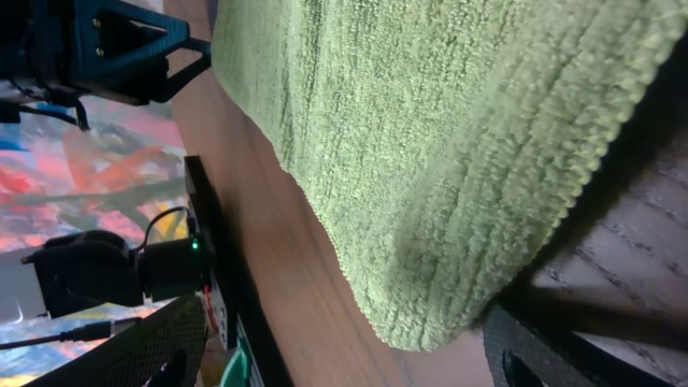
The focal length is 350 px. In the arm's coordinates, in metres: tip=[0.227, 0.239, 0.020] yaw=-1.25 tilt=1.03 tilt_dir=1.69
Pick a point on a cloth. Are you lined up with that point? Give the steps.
Cloth: pixel (431, 128)
Spot straight below the gripper: (380, 305)
Error right in the picture ≈ -0.005 m (measured parallel to the ground, though from here the point appears right of the landing spot)
Error up in the picture ≈ 0.050 m
Picture right, in the arm's axes = (cos(yaw), sin(yaw)) = (cos(-1.25), sin(-1.25)) = (0.315, -0.949)
Picture up, in the arm's axes = (-sin(yaw), cos(yaw)) = (0.949, 0.315)
Move = error right · picture right + error up · picture up = -0.005 · (0.315, -0.949) + 0.050 · (0.949, 0.315) = (0.046, 0.020) m
New position = tip + move = (0.227, 0.239) + (0.046, 0.020) = (0.273, 0.259) m
Distance to move = √(0.046² + 0.020²) = 0.050 m
Lined up (within 0.02 m)? 0.050 ≥ 0.02, so no
